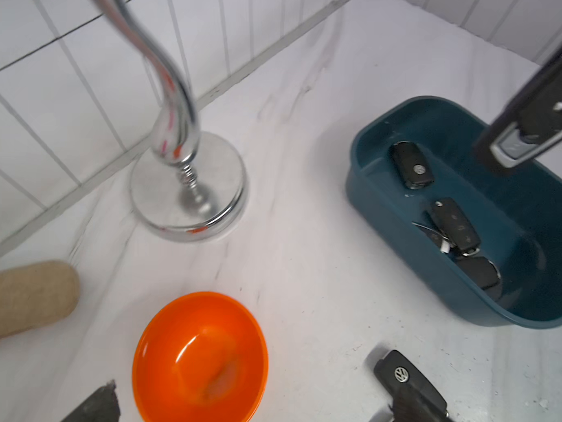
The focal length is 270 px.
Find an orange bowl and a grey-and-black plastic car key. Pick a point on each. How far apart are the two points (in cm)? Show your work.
Orange bowl: pixel (202, 354), depth ≈ 26.5 cm
Grey-and-black plastic car key: pixel (395, 370), depth ≈ 25.4 cm
Offset in the image plane ≈ 18.1 cm
Depth offset = 26.5 − 25.4 = 1.1 cm
Total distance = √(offset in the image plane² + depth offset²) = √(18.1² + 1.1²) = 18.1 cm
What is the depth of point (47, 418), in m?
0.255
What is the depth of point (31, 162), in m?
0.318
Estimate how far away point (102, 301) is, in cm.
29.6
